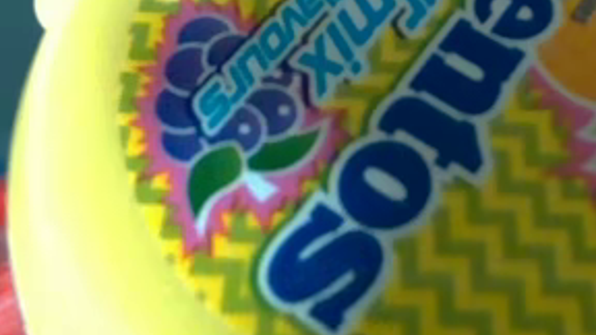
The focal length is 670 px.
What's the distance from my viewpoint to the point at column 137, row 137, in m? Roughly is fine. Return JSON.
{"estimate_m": 0.07}
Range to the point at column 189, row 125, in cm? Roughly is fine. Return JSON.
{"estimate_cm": 7}
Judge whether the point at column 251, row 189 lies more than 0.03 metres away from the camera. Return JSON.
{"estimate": true}
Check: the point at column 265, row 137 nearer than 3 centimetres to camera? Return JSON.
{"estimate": false}
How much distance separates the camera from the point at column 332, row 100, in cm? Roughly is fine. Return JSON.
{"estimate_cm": 7}
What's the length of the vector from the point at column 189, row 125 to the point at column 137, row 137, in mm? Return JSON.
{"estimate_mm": 5}
